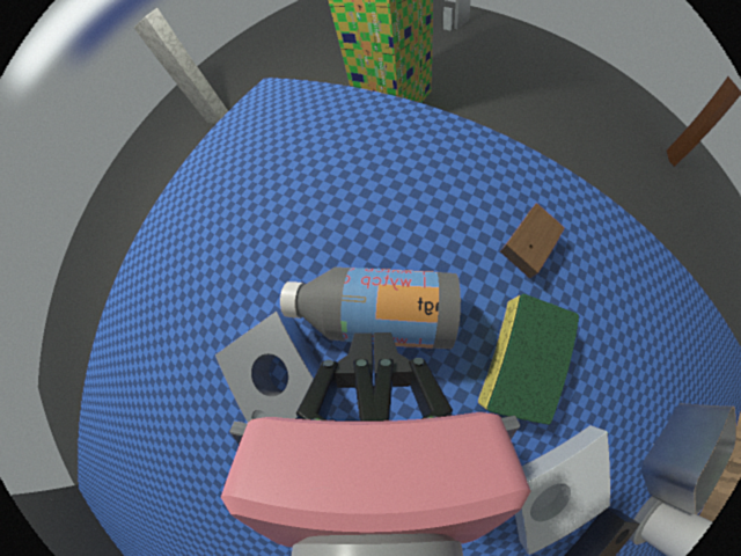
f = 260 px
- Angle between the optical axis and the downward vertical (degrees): 17 deg
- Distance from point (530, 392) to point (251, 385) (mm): 229 mm
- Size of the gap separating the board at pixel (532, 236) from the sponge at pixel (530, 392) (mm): 27 mm
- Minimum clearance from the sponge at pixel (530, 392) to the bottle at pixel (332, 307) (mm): 44 mm
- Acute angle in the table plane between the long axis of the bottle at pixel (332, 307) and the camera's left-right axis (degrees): 5 deg
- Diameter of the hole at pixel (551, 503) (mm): 45 mm
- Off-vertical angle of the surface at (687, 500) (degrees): 0 deg
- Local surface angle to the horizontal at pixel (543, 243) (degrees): 0 deg
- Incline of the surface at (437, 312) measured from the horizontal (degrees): 11 deg
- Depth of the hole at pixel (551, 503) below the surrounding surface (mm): 21 mm
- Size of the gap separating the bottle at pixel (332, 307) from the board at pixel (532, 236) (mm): 63 mm
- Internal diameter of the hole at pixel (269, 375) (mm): 37 mm
